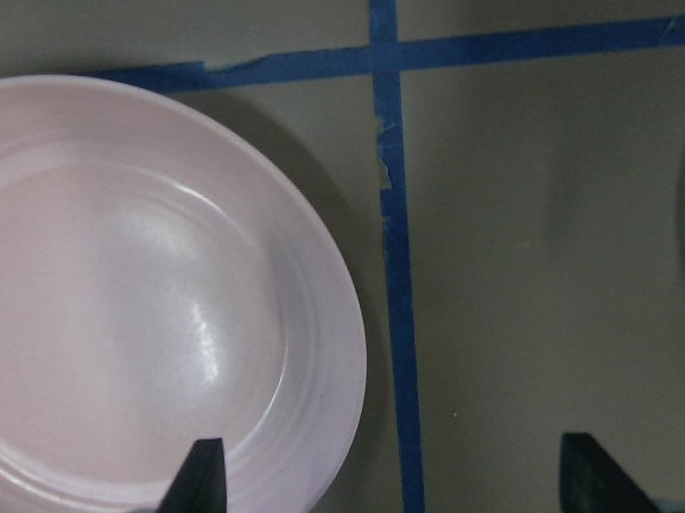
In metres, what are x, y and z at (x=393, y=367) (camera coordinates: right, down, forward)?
(0.020, 0.044, 0.218)

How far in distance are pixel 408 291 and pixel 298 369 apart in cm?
5.4

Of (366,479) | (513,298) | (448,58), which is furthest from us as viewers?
(366,479)

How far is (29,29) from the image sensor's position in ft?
0.602

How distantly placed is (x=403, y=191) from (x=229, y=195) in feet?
0.206

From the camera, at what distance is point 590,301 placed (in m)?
0.210

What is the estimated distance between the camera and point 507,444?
8.94 inches

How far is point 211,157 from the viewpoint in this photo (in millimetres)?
195

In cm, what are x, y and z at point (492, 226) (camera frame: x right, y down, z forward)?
(5.5, -1.1, 20.2)

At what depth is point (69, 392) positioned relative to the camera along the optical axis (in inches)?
8.68

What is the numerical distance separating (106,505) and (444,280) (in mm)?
171

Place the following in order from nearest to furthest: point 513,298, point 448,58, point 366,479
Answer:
1. point 448,58
2. point 513,298
3. point 366,479

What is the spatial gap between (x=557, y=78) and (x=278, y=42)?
97 mm

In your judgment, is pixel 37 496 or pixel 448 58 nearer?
pixel 448 58

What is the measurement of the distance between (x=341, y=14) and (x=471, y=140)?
0.203 ft

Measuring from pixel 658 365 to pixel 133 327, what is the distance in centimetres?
20.7

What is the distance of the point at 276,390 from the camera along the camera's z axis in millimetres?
220

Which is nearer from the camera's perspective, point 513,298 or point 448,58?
point 448,58

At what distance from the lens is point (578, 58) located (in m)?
0.186

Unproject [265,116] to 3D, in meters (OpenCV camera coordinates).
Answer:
(-0.027, -0.049, 0.191)

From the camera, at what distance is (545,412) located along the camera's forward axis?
0.732ft

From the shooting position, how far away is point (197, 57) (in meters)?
0.186

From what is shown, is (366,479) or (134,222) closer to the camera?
(134,222)
